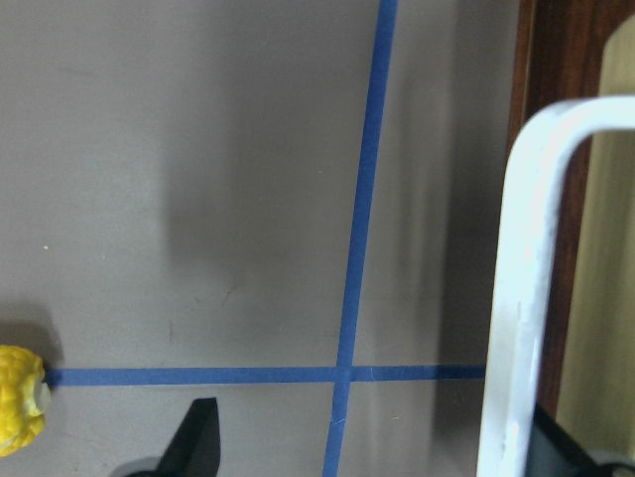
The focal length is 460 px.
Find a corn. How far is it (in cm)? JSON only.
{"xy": [25, 397], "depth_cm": 20.6}
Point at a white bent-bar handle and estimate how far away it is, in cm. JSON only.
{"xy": [546, 143], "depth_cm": 14.2}
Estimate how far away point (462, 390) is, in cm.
30.1
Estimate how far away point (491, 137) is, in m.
0.27
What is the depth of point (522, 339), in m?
0.14
